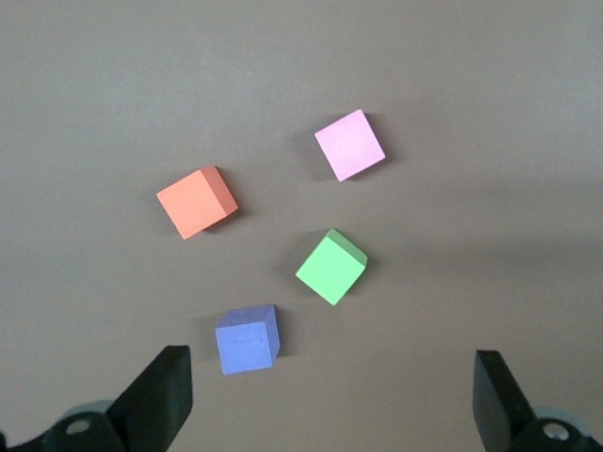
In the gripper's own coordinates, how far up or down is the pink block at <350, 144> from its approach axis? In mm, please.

83 mm up

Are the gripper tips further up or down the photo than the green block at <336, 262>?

down

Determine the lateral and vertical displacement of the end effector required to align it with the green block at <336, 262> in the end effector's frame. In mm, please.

22 mm to the left, then 55 mm down

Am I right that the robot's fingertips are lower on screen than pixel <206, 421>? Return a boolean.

false

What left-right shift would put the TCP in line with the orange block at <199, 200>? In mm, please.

181 mm to the left

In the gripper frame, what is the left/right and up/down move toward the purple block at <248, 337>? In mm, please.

129 mm to the left, then 147 mm down

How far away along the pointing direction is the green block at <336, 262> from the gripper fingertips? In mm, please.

approx. 399 mm

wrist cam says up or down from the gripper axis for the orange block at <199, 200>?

up

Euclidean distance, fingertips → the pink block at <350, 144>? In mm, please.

approx. 399 mm

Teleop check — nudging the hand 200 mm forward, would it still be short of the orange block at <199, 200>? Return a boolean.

true

